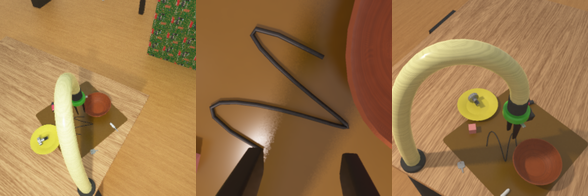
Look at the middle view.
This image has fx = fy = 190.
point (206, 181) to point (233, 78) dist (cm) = 13.9
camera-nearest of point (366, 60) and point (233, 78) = point (366, 60)
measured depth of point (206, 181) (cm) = 23.3
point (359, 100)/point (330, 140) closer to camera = point (359, 100)
